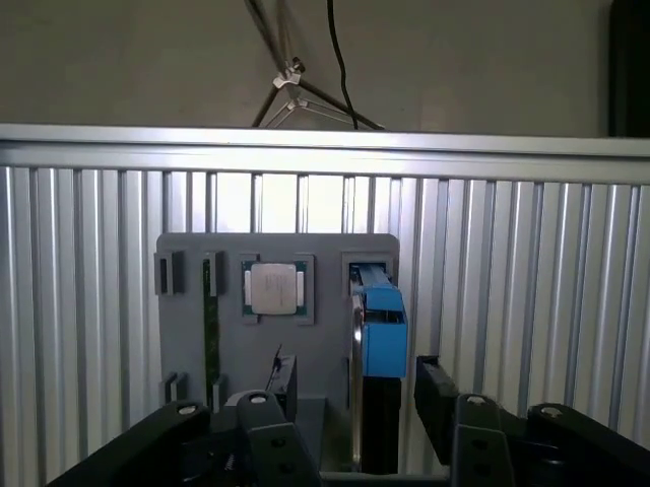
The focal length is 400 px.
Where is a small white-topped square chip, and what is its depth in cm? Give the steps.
Position in the image: (274, 296)
Endpoints: (273, 263), (273, 314)
Span in pixels = 314 - 263 = 51 px
Actual span ≈ 4.2 cm
Depth = focal length · actual span / span in pixels = 400 · 4.2 / 51 = 32.9 cm
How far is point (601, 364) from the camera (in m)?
0.35
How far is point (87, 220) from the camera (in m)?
0.35
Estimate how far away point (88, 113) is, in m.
1.18
